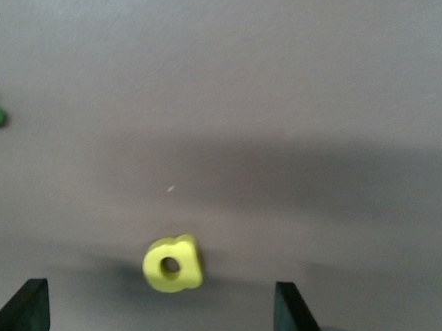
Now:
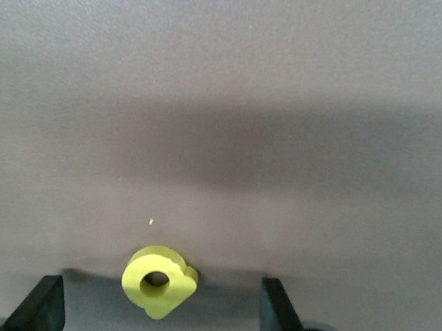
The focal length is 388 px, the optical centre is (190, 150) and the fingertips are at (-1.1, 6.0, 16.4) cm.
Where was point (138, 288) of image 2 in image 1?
[155, 272]
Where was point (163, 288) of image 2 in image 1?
[176, 275]
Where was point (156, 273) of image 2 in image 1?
[170, 260]
